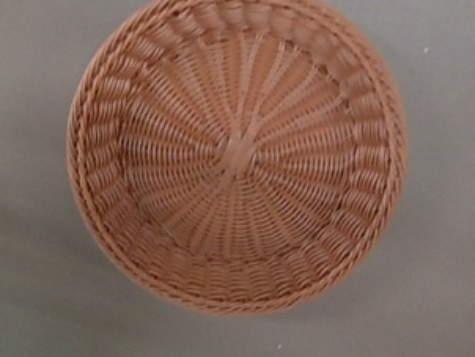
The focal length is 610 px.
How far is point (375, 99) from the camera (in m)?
0.52
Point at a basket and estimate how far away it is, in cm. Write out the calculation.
Location: (236, 148)
Edges: (117, 265), (354, 28)
Apparent size = √((354 − 117)² + (265 − 28)²) = 335 px
Actual size ≈ 28.9 cm
Distance from the camera = focal length × actual size ÷ apparent size = 610 × 28.9 ÷ 335 = 52.6 cm
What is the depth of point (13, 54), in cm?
55.9
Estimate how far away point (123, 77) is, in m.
0.53
